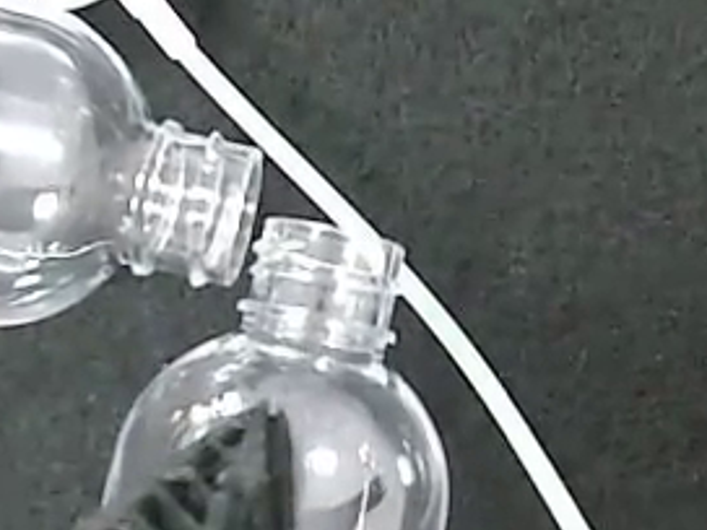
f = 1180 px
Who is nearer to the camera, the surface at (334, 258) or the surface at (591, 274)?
the surface at (334, 258)
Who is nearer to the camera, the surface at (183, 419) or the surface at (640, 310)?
the surface at (183, 419)
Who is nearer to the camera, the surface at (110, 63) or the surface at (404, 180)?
the surface at (110, 63)
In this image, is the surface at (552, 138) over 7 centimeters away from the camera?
yes
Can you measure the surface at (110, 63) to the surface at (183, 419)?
4.6 centimeters
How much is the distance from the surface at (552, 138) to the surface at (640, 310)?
2.9 centimeters
